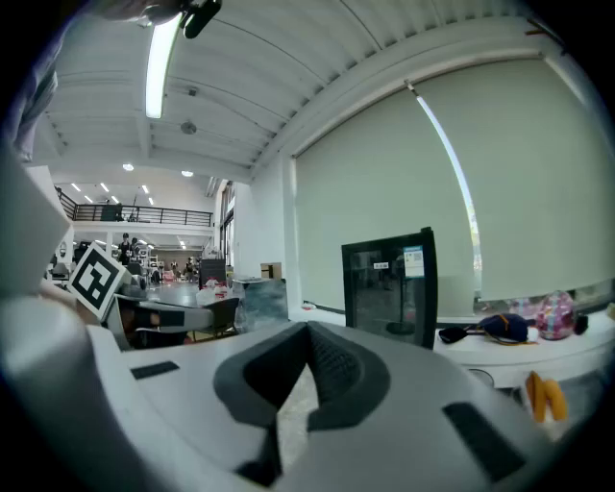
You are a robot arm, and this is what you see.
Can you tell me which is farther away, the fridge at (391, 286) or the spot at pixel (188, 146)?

The spot at pixel (188, 146) sits farther back.

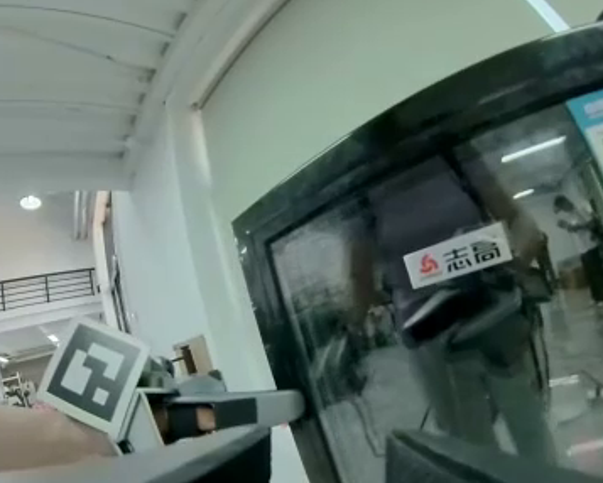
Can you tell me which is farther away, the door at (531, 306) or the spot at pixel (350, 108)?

The spot at pixel (350, 108) sits farther back.

